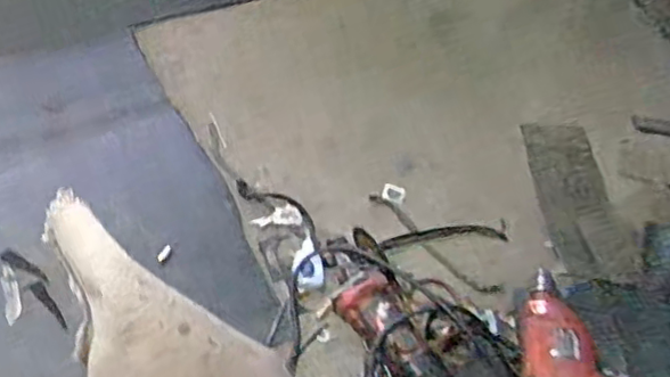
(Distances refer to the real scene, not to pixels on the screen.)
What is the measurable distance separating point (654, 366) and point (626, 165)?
34.4 centimetres

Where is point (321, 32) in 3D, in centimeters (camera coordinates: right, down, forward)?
(-3.3, -25.2, 118.3)

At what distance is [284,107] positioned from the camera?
110.7cm

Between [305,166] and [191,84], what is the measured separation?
0.784ft

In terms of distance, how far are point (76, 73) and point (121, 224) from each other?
31.5cm

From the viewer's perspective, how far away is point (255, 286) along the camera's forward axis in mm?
947

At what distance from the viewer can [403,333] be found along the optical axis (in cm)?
87.0

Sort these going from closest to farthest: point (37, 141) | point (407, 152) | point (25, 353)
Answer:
point (25, 353) < point (37, 141) < point (407, 152)

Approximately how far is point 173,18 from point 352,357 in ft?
2.165

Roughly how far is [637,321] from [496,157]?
30.5cm

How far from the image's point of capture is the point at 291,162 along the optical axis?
1.077 meters

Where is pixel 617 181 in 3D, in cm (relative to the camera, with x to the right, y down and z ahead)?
(39.9, -0.3, 117.2)

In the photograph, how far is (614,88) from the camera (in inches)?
47.37

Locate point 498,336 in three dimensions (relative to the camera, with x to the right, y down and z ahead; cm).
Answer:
(19.4, 19.0, 93.2)

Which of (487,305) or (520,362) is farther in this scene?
(487,305)

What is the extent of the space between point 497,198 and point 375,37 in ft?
1.058

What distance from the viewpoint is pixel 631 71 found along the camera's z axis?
121.8 cm

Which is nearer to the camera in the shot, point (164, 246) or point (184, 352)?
point (184, 352)

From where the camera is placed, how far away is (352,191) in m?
1.078

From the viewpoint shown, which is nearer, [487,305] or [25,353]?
[25,353]

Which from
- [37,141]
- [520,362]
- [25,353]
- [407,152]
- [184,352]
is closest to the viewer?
[184,352]

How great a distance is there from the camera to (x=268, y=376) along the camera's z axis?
47.8 cm

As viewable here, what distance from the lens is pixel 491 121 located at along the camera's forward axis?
1196mm
